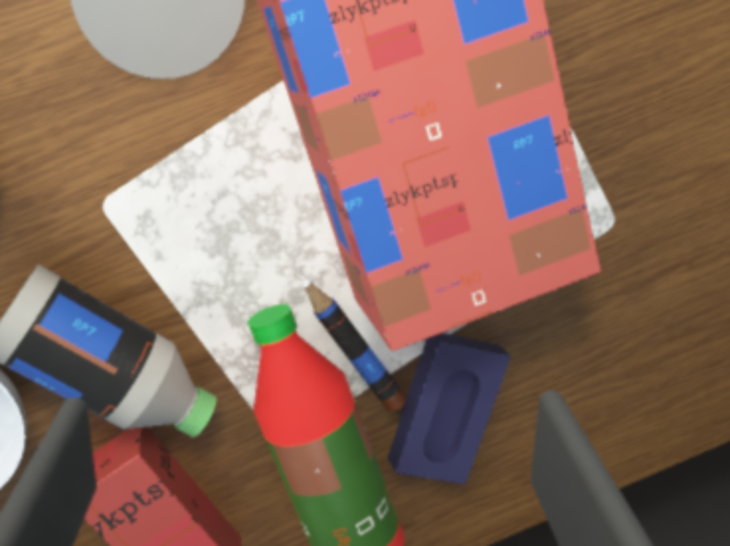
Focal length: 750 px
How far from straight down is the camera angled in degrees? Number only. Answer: 22
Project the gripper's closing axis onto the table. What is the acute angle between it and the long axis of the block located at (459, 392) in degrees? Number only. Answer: 73
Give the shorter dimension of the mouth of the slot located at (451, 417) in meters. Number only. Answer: 0.028
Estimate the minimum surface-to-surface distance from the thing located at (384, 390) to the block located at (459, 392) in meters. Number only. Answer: 0.005
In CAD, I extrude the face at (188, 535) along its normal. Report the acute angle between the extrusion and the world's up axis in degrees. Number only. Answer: 1
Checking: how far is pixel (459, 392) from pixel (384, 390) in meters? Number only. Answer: 0.061
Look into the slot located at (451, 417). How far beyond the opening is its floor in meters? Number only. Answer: 0.012
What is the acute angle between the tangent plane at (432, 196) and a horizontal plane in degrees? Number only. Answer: 0
